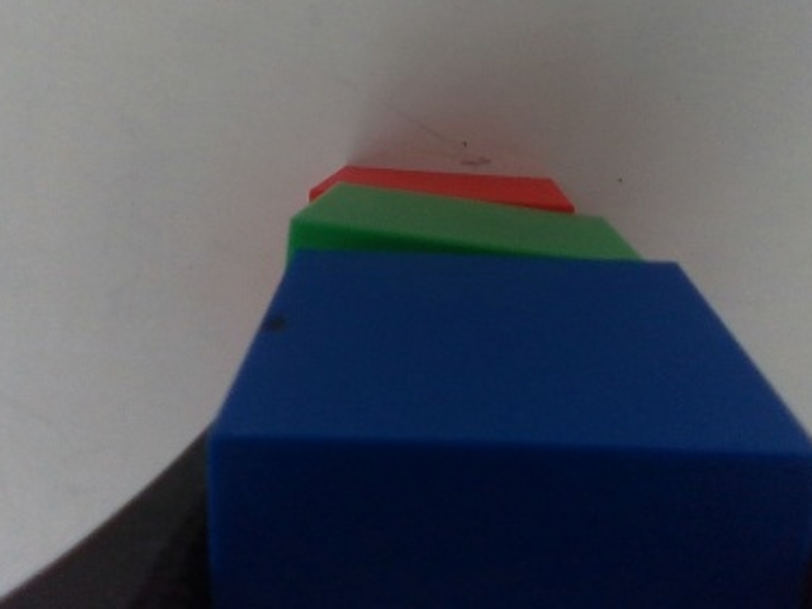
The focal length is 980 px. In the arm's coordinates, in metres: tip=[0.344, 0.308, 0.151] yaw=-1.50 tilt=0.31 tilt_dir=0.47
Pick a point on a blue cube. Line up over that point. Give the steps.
Blue cube: pixel (506, 441)
Going straight down, the gripper lands at: (482, 483)
Error right in the image ≈ 0.004 m
Error up in the image ≈ 0.014 m
Image right, in the arm's axes = (cos(yaw), sin(yaw)) = (cos(-1.50), sin(-1.50)) = (0.071, -0.997)
Image up, in the arm's axes = (-sin(yaw), cos(yaw)) = (0.997, 0.071)
Move = error right * image right + error up * image up = 0.004 * (0.071, -0.997) + 0.014 * (0.997, 0.071) = (0.014, -0.003) m
New position = tip + move = (0.344, 0.308) + (0.014, -0.003) = (0.358, 0.305) m
Distance to move = sqrt(0.014^2 + (-0.003)^2) = 0.014 m
Lined up before the move (within 0.02 m)? 0.014 < 0.02, so yes
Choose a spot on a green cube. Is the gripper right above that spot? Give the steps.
Green cube: pixel (461, 229)
Going straight down, the gripper lands at: (482, 483)
Error right in the image ≈ -0.006 m
Error up in the image ≈ 0.027 m
Image right, in the arm's axes = (cos(yaw), sin(yaw)) = (cos(-1.50), sin(-1.50)) = (0.071, -0.997)
Image up, in the arm's axes = (-sin(yaw), cos(yaw)) = (0.997, 0.071)
Move = error right * image right + error up * image up = -0.006 * (0.071, -0.997) + 0.027 * (0.997, 0.071) = (0.026, 0.008) m
New position = tip + move = (0.344, 0.308) + (0.026, 0.008) = (0.370, 0.316) m
Distance to move = sqrt(0.026^2 + 0.008^2) = 0.027 m
Lined up (within 0.02 m)? 0.027 >= 0.02, so no
